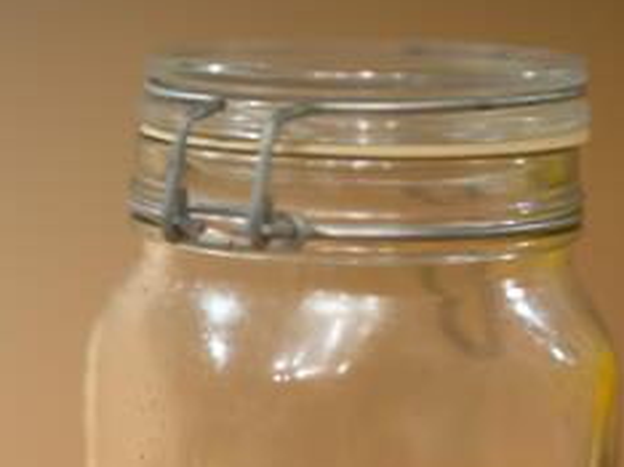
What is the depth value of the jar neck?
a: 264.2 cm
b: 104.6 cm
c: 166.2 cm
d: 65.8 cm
d

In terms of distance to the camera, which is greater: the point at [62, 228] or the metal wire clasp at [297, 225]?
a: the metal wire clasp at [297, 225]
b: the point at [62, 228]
b

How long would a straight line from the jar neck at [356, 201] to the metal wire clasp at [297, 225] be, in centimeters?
1.5 cm

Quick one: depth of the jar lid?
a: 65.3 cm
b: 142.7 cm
a

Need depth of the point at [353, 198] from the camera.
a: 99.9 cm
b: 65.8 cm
b

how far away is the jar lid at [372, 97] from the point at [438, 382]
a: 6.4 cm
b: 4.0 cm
a

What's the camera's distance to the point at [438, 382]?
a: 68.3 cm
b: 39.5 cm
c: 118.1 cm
a

